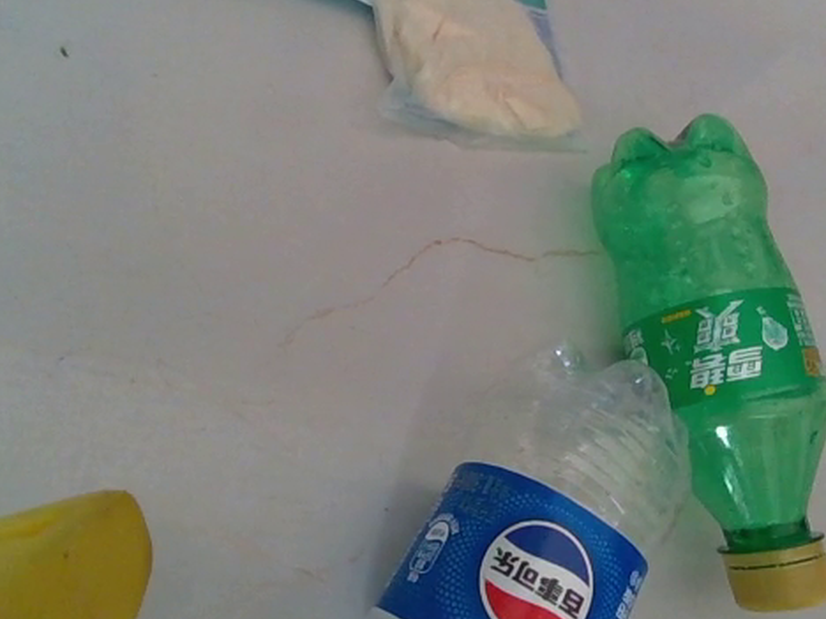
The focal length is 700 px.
Input: Which vertical rule-of-thirds line is the green bottle at 713,313 nearer to: left or right? Format: JSON
Output: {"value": "right"}
Input: Is the green bottle at 713,313 lost if only the left half of the frame is kept? Format: JSON
Output: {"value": "yes"}
Input: If x increases rightward in the image, is the image x of the yellow cap at 772,581 minus the image x of the packet at 463,20 negative or positive? Format: JSON
Output: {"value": "positive"}
Input: If this photo were mirrored horizontally, which would appear on the left, the packet at 463,20 or the yellow cap at 772,581? Format: JSON
Output: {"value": "the yellow cap"}
